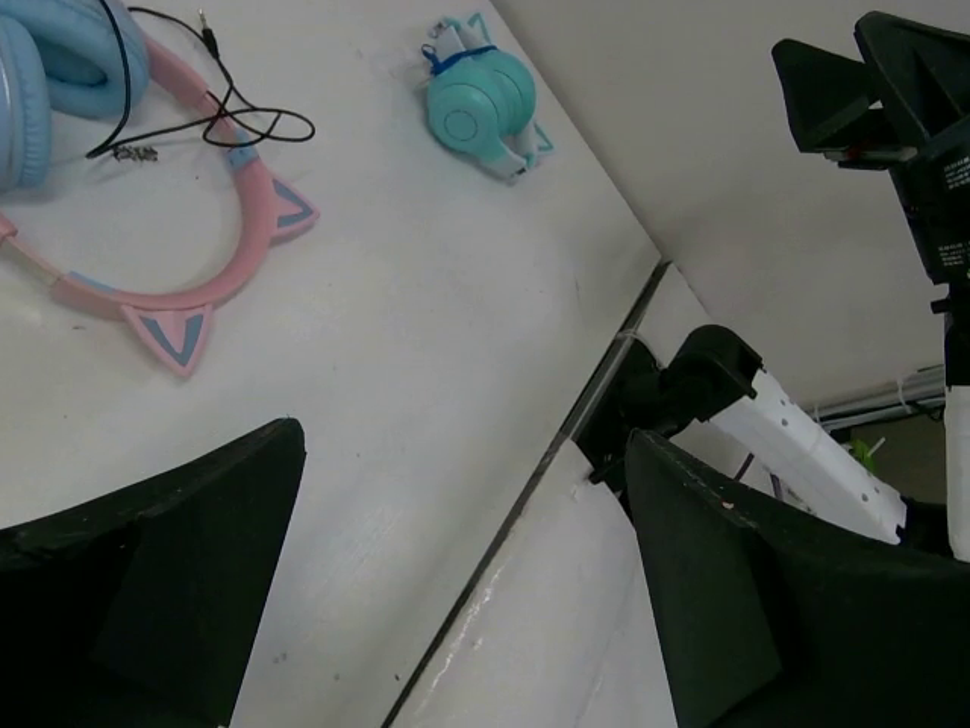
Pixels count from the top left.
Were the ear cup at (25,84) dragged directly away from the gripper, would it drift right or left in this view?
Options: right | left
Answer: left
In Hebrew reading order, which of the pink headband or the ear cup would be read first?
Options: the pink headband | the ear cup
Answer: the pink headband
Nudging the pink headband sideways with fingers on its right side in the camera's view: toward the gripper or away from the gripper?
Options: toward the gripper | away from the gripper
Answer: away from the gripper
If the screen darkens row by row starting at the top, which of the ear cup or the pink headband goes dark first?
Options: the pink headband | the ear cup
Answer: the ear cup
